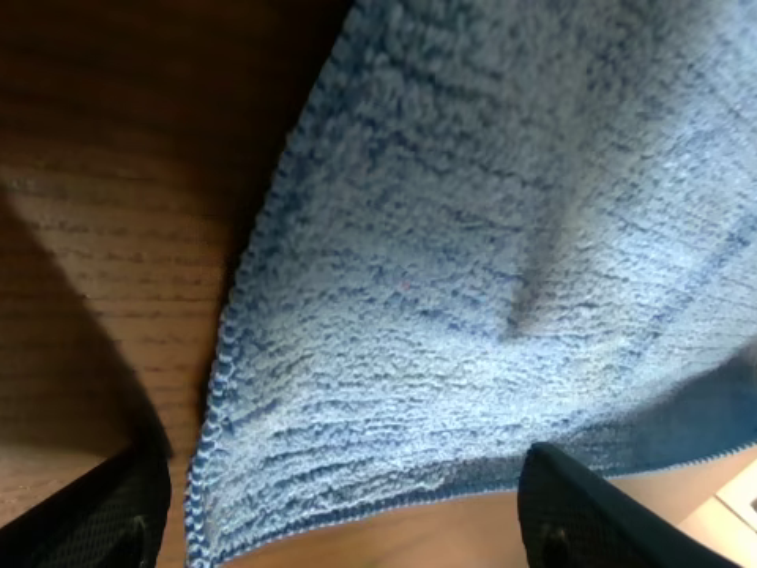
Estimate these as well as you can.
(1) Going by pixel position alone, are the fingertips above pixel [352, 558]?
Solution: Yes.
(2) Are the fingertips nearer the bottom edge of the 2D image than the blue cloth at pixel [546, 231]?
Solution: Yes.
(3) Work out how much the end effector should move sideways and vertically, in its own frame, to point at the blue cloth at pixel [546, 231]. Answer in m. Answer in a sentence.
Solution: To line the gripper up with the blue cloth at pixel [546, 231] in its own frame, it should move 0.041 meters to the right and 0.038 meters up.
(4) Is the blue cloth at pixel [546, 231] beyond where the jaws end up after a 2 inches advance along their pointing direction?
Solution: No.
